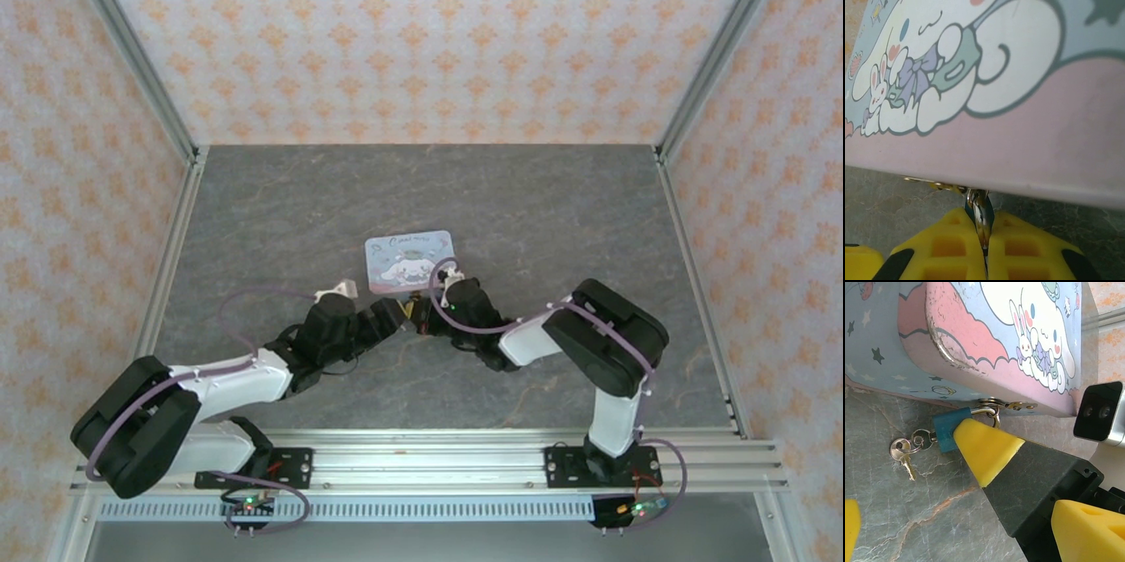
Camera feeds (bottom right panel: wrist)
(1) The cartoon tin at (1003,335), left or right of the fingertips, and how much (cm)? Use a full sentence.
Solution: The horizontal offset in the image from the tool tip to the cartoon tin at (1003,335) is 1.9 centimeters to the right.
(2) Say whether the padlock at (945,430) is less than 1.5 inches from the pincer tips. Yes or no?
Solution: no
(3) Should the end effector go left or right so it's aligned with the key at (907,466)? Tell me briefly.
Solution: The key at (907,466) is positioned to the gripper's left.
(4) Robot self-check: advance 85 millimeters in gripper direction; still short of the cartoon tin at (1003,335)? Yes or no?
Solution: no
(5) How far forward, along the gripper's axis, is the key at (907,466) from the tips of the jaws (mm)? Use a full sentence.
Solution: In the gripper's forward direction, the gap from the tips to the key at (907,466) measures 54 millimeters.
